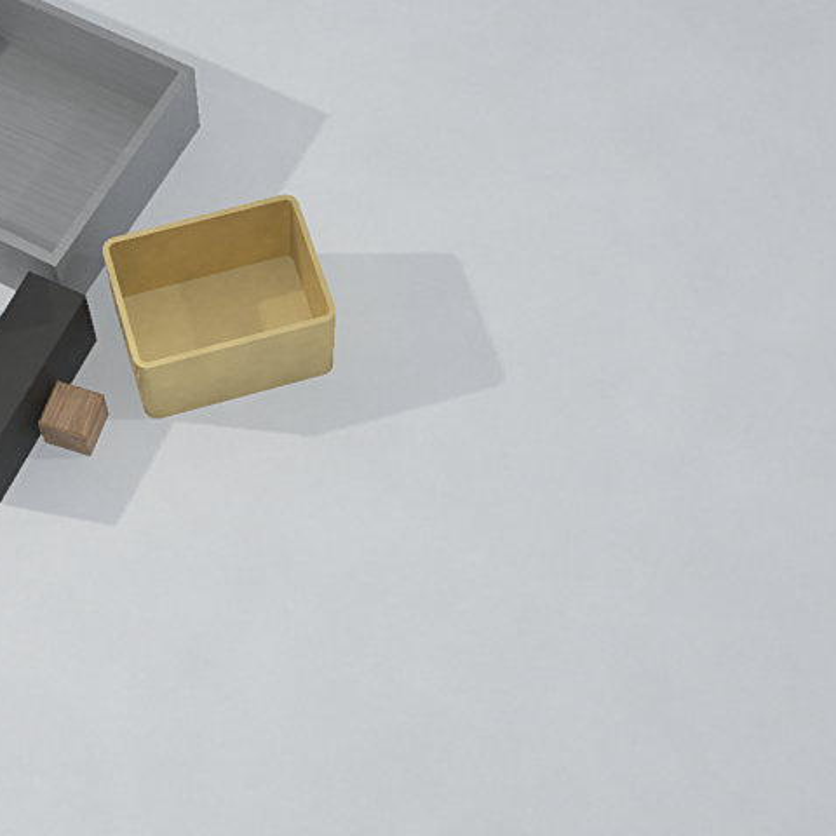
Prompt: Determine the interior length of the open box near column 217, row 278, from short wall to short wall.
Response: 11.6 cm

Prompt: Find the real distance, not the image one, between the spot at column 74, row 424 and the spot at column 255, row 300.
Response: 14.9 cm

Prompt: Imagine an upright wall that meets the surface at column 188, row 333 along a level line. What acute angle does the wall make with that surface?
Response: 90°

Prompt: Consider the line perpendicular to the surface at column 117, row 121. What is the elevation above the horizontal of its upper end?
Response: 90°

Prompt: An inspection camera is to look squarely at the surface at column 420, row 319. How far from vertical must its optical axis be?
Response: 0°

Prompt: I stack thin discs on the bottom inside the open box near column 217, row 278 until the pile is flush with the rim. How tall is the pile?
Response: 6.7 cm

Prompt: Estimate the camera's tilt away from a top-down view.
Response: 25°

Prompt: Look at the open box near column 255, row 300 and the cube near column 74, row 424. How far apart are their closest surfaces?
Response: 2.2 cm

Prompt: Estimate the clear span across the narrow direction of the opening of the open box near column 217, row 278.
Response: 8.5 cm

